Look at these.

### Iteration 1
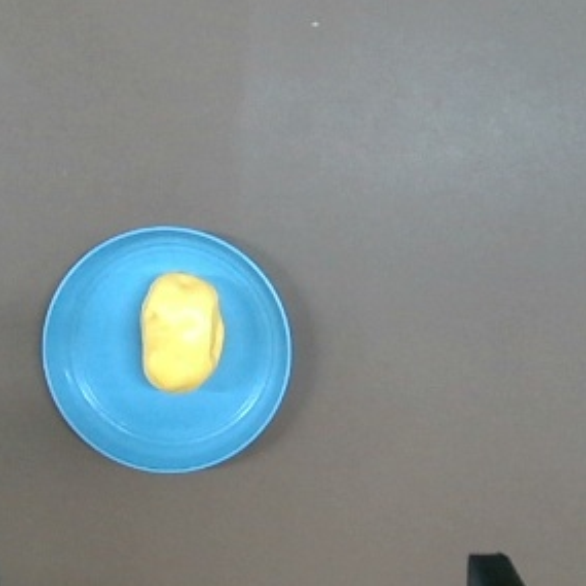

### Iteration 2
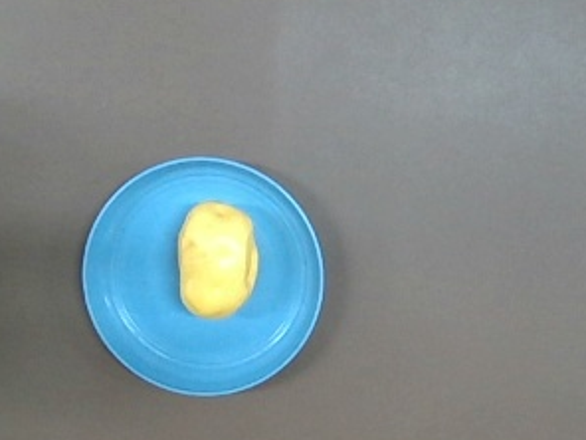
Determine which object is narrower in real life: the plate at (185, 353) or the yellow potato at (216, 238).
yellow potato

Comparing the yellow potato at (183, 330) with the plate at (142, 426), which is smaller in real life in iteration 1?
yellow potato

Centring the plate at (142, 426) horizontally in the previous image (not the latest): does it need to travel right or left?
right

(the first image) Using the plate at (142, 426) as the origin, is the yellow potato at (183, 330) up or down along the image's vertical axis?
up

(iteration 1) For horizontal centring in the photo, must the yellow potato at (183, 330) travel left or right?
right

